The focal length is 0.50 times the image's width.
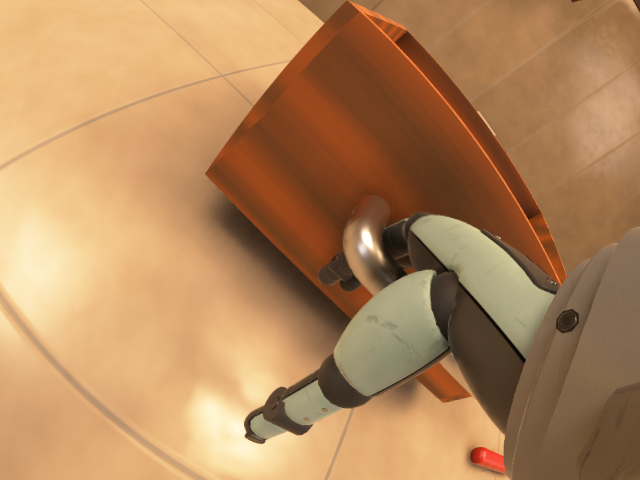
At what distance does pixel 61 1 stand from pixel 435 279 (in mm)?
430

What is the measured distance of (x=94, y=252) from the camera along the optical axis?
156mm

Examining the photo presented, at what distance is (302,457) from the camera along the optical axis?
0.591ft

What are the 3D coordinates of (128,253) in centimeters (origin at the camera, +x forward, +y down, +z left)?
(17.2, 0.8, 11.7)

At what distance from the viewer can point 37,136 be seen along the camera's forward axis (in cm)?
15.1

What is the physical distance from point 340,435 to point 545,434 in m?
0.21

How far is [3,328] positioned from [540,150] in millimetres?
1707

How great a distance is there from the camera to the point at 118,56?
22.8 cm

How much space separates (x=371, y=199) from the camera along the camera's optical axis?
0.14 meters

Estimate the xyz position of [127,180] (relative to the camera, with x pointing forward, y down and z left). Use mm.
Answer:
(191, -41, 133)

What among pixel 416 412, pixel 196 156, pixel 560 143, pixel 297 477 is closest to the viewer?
pixel 297 477

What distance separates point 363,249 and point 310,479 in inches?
6.67

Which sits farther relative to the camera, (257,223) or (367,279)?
(257,223)

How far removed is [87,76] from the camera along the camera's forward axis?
0.644 feet

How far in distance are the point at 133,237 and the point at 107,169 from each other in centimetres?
5.5

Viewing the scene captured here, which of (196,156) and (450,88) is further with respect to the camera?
(450,88)

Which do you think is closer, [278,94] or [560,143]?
[278,94]

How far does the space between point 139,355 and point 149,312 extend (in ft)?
0.09

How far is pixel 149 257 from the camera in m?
0.18

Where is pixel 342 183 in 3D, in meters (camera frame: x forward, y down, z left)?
(0.171, -0.031, -0.012)

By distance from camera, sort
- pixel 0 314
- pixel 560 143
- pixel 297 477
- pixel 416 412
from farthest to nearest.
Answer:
pixel 560 143 → pixel 416 412 → pixel 297 477 → pixel 0 314

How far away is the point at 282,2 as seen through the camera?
617 mm

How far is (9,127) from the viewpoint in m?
0.14
